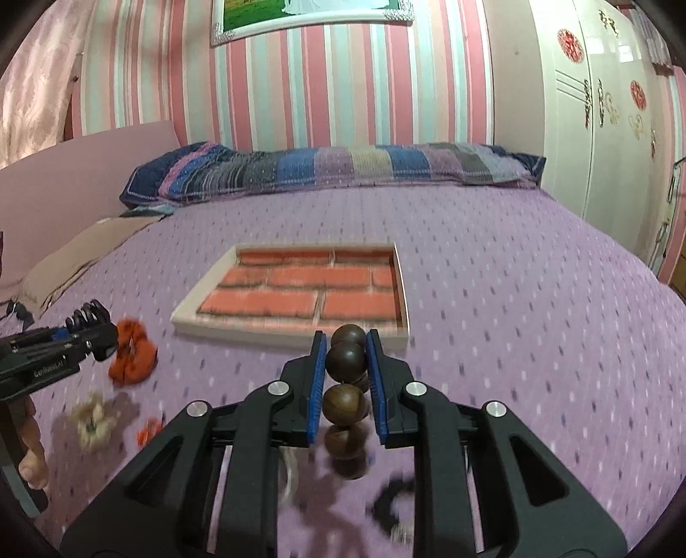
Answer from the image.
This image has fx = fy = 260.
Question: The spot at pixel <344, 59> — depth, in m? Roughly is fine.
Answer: Maybe 1.28 meters.

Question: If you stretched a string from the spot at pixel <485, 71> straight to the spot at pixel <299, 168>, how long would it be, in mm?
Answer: About 1487 millimeters apart.

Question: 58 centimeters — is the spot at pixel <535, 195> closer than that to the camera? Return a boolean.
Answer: False

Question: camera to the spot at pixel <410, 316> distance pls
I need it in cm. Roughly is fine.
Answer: It's 37 centimeters away.

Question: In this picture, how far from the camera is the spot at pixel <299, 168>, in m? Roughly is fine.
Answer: Its depth is about 1.07 meters.

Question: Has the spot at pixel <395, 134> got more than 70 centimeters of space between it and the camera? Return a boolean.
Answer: True

